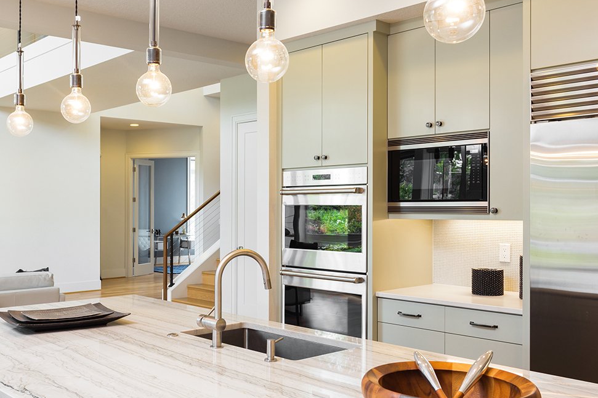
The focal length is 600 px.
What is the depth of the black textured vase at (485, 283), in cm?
359.8
